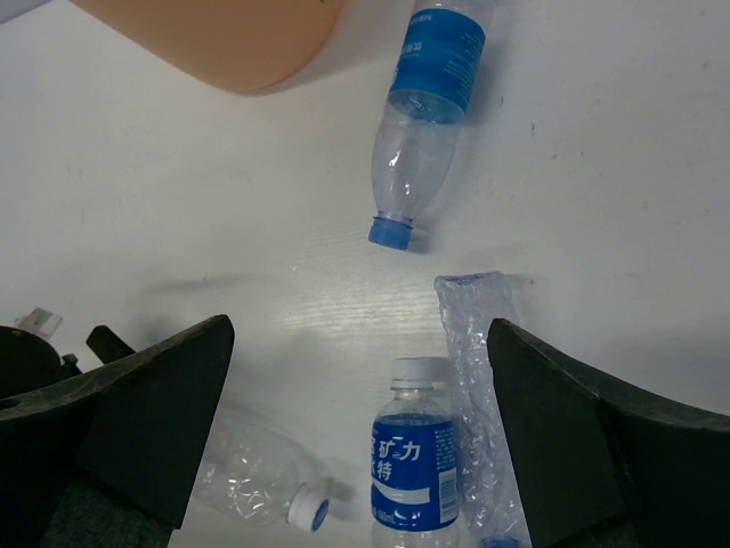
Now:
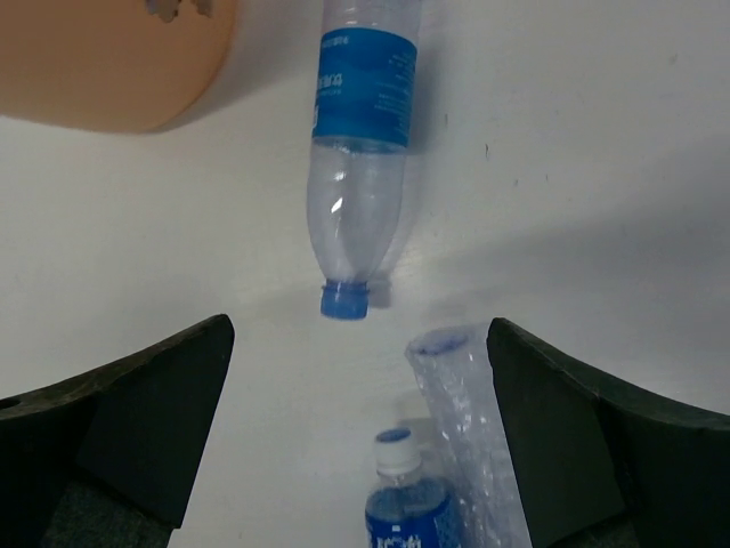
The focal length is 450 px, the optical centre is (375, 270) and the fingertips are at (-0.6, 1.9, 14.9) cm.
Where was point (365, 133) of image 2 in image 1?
[432, 89]
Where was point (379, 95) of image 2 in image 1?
[448, 61]
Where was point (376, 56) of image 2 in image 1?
[452, 32]
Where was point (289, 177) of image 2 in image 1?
[360, 137]
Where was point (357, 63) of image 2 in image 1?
[436, 35]
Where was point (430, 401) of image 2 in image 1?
[449, 331]
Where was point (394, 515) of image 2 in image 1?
[399, 421]
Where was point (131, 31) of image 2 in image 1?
out of view
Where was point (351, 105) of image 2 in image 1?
[425, 66]
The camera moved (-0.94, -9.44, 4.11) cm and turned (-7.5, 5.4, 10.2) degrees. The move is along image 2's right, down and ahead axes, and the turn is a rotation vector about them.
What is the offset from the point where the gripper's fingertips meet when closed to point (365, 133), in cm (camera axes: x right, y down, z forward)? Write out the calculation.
Match in image 1: (432, 89)
Lens distortion: small
Corrected for the turn = (432, 89) rotated by (7.5, -5.4, -10.2) degrees = (351, 14)
Shift in y = 14 - 133 = -119 px
Pixels from centre = 14 - 270 = -256 px
Depth = (focal length * move down - pixels from centre * move ahead) / shift = (450 * (-9.44) - (-256) * 4.11) / (-119) = (-4248 - (-1052.16)) / (-119) = -3195.84 / (-119) = 26.9 cm
Right of the camera = (x - centre x) * depth / focal length = (365 - 375) * 26.9 / 450 = -0.6 cm
Down from the camera = (y - centre y) * depth / focal length = (133 - 270) * 26.9 / 450 = -8.2 cm
Offset = (right, down, depth) - fingertips = (-0.6, -8.2, 26.9) - (-0.6, 1.9, 14.9) = (0.0, -10.1, 12.0) cm
Between the fingers? no
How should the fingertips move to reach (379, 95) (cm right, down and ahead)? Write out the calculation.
Match in image 1: (448, 61)
Lens distortion: small
Corrected for the turn = (448, 61) rotated by (7.5, -5.4, -10.2) degrees = (363, -20)
Shift in y = -20 - 95 = -115 px
Pixels from centre = -20 - 270 = -290 px
Depth = (focal length * move down - pixels from centre * move ahead) / shift = (450 * (-9.44) - (-290) * 4.11) / (-115) = (-4248 - (-1191.9)) / (-115) = -3056.1 / (-115) = 26.6 cm
Right of the camera = (x - centre x) * depth / focal length = (379 - 375) * 26.6 / 450 = 0.2 cm
Down from the camera = (y - centre y) * depth / focal length = (95 - 270) * 26.6 / 450 = -10.3 cm
Offset = (right, down, depth) - fingertips = (0.2, -10.3, 26.6) - (-0.6, 1.9, 14.9) = (0.8, -12.2, 11.7) cm
Between the fingers? no
